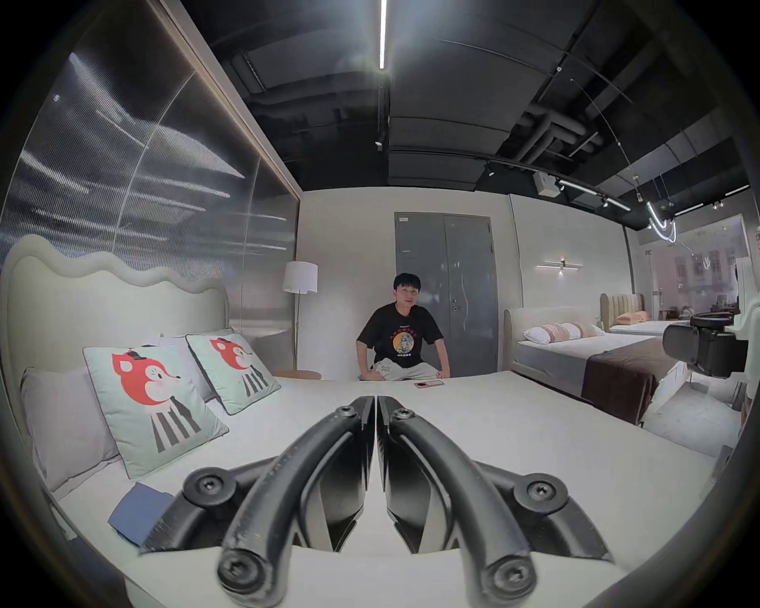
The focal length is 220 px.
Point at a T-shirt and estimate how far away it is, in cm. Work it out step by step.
Position in the image: (397, 336)
Endpoints: (376, 362), (423, 307)
Apparent size = √((423 − 376)² + (362 − 307)²) = 72 px
Real size ≈ 55.8 cm
Depth = focal length × real size ÷ apparent size = 220 × 55.8 ÷ 72 = 170.5 cm
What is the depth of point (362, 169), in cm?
299.3
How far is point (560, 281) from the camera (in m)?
2.905
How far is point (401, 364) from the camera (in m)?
1.636
